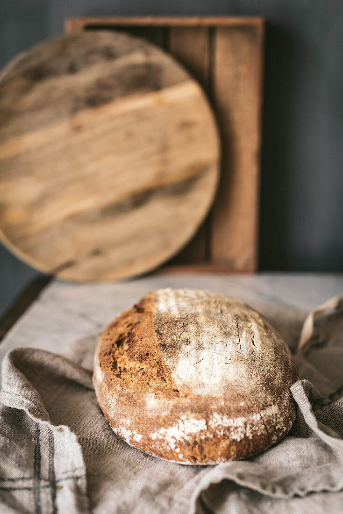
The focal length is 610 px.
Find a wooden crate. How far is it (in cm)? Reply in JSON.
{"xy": [236, 121], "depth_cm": 107.0}
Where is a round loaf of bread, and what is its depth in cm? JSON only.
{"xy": [195, 378], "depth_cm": 63.3}
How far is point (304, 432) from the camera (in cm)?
65.6
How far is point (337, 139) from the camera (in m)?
1.094
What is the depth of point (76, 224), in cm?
105.3
